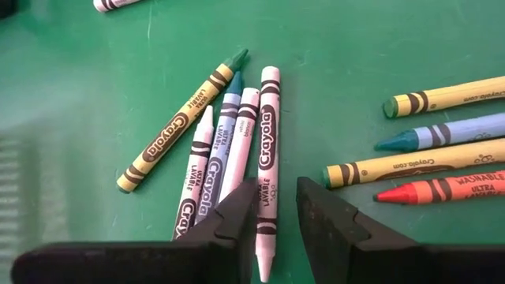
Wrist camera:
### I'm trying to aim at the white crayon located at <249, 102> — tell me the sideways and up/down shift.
1.2cm left; 3.3cm up

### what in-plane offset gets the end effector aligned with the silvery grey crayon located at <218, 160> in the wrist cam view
2.6cm left; 1.0cm up

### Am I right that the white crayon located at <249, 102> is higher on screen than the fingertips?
Yes

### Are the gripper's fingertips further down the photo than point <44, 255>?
No

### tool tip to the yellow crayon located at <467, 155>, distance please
About 7.3cm

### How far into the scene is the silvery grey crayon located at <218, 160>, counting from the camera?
About 11.4cm

